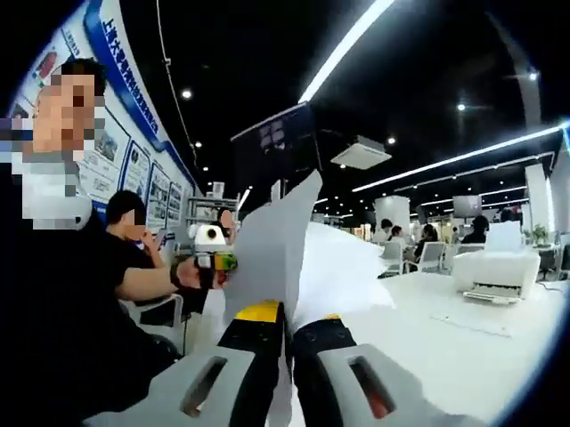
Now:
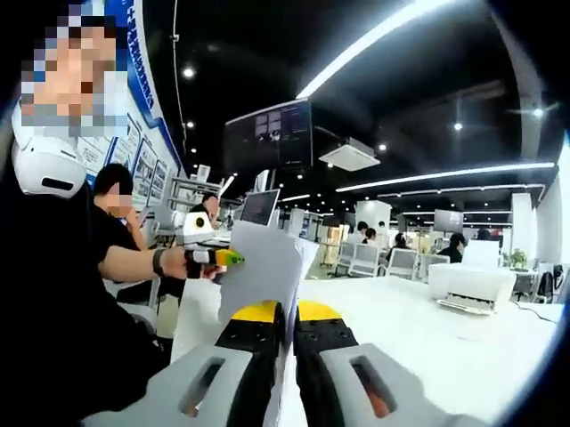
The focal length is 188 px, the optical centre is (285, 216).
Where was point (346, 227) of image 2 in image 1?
[367, 226]
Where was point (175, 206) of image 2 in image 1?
[194, 225]
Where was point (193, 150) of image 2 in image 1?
[205, 169]
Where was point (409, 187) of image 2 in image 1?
[423, 177]
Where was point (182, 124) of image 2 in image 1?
[190, 144]
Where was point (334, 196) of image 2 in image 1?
[351, 196]
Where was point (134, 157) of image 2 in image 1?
[147, 182]
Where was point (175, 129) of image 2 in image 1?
[184, 150]
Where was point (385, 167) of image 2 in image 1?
[397, 161]
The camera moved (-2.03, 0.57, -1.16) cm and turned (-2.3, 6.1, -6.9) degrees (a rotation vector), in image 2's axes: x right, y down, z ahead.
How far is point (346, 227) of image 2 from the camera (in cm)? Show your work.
Same point in image 1: (367, 226)
Lens distortion: too large to triangulate
Depth ≈ 489.7 cm
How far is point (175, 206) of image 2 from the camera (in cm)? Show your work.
Same point in image 1: (194, 225)
Lens distortion: too large to triangulate
Depth ≈ 471.8 cm
